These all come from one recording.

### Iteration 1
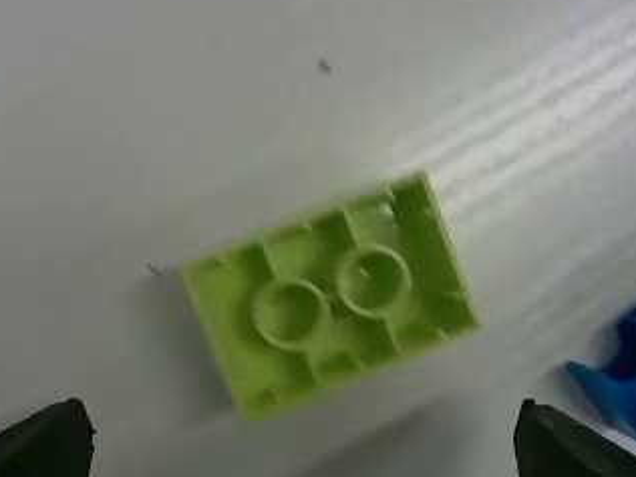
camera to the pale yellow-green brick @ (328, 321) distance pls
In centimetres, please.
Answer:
approximately 14.5 cm

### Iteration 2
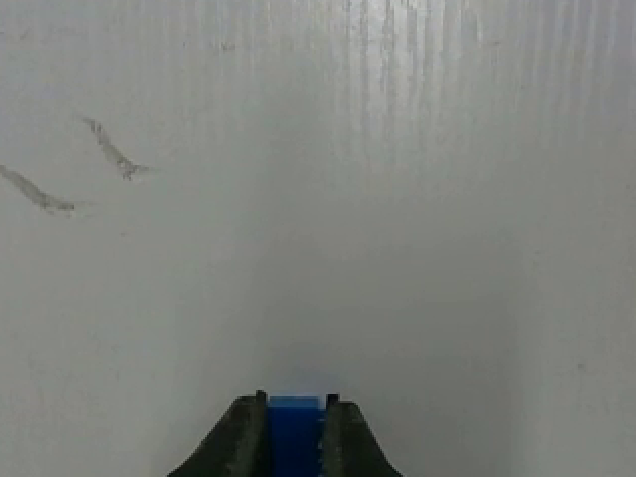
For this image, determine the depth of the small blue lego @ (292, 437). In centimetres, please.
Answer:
approximately 14.1 cm
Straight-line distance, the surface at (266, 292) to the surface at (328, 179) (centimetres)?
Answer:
approximately 2.4 cm

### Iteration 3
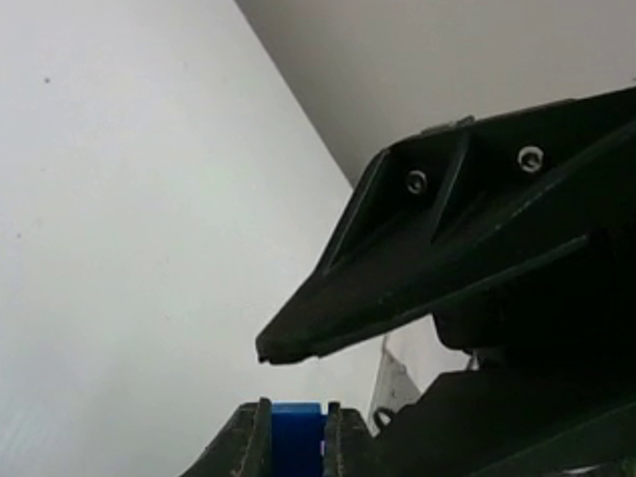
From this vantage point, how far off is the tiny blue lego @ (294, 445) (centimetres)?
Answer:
approximately 14.0 cm
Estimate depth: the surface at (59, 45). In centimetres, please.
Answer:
approximately 50.3 cm
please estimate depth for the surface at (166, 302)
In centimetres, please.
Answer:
approximately 51.4 cm
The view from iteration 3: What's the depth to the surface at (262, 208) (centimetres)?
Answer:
approximately 64.9 cm
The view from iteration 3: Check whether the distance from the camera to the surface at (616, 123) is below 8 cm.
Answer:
no
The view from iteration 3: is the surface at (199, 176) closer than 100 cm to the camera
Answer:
yes
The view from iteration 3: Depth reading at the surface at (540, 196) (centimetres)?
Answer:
approximately 15.8 cm
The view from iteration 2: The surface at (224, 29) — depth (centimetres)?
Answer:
approximately 14.7 cm
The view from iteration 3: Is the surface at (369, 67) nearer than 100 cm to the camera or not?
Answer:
yes
